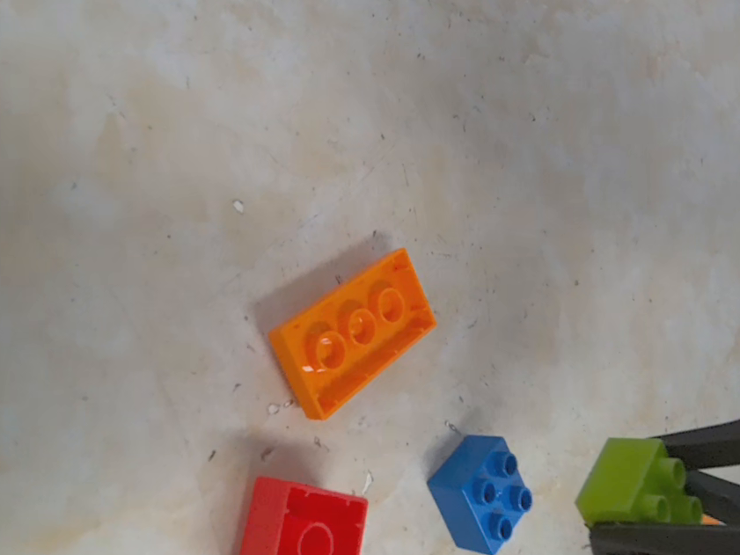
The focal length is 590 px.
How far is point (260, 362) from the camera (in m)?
0.194
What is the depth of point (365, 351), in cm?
21.1
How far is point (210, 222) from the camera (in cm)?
18.8
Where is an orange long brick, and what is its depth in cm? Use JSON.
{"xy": [348, 338], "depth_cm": 20.2}
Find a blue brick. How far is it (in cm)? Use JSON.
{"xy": [483, 500], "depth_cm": 21.9}
